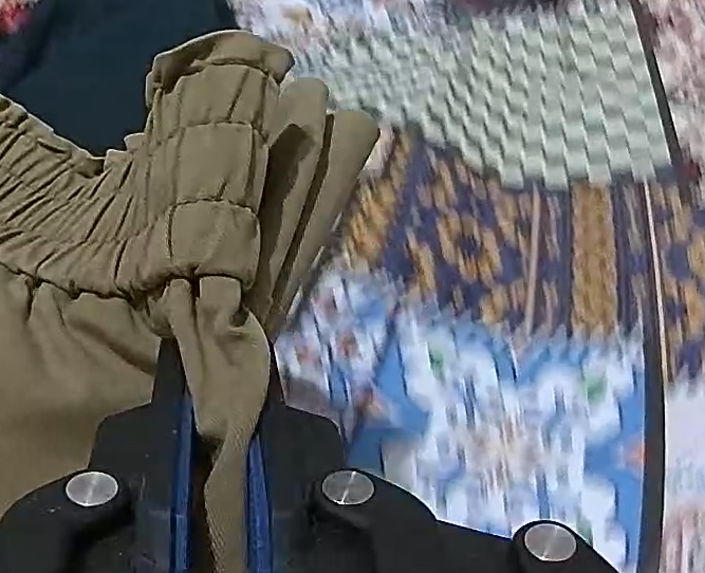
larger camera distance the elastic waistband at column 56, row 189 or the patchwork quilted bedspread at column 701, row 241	patchwork quilted bedspread
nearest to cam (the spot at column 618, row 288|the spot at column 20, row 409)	spot at column 20, row 409
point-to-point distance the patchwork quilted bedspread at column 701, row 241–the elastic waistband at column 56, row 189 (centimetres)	32.5
